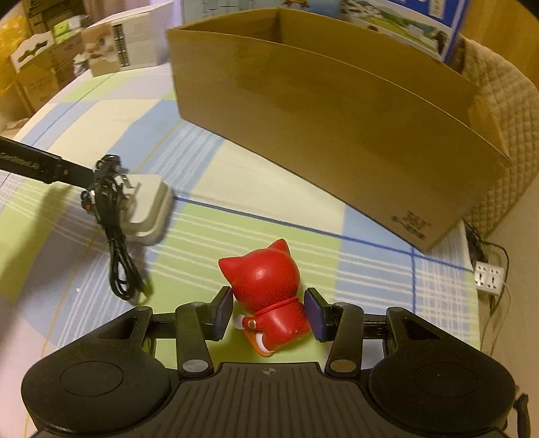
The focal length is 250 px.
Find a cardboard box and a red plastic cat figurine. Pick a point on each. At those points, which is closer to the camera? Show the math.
Cardboard box: at (257, 78), depth ≈ 18.3 cm
Red plastic cat figurine: at (264, 277), depth ≈ 12.7 cm
Depths: 12.7 < 18.3
Closer to the camera: red plastic cat figurine
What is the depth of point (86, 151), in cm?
25.7
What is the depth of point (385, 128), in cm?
15.2
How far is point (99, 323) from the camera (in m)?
0.16
